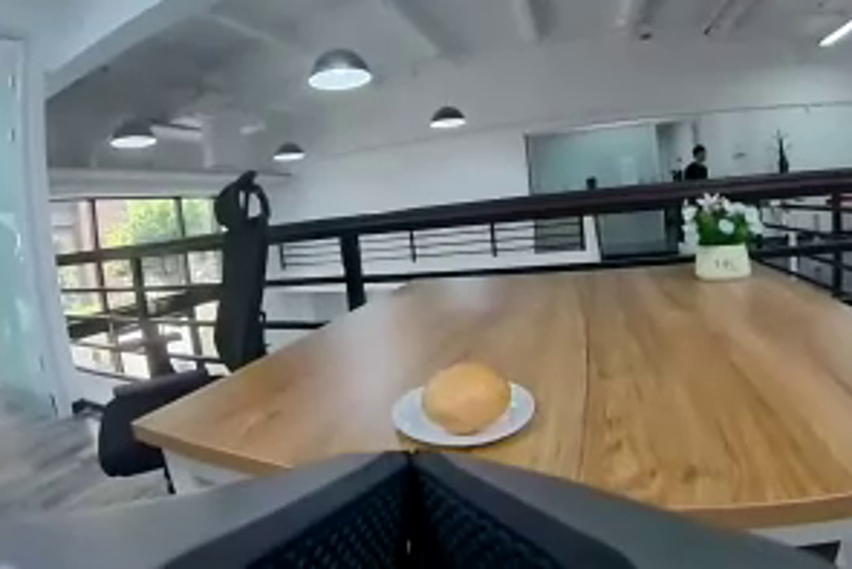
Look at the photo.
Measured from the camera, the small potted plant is 32.4 in away.
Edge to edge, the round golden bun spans 2.9 in.
